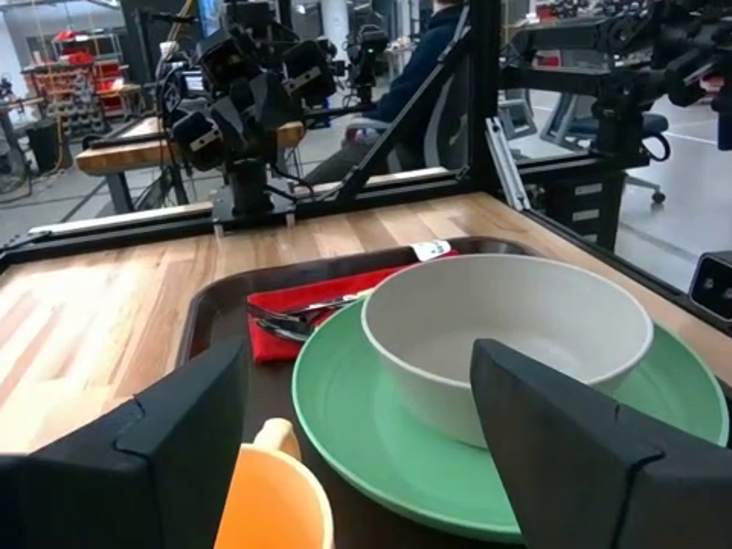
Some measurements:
depth reading for the spot at pixel (x=101, y=258) (inches) = 26.5
deeper object, the spot at pixel (x=281, y=409) vs the spot at pixel (x=70, y=177) = spot at pixel (x=70, y=177)
the spot at pixel (x=703, y=244) distance from viewpoint (inches) = 96.3
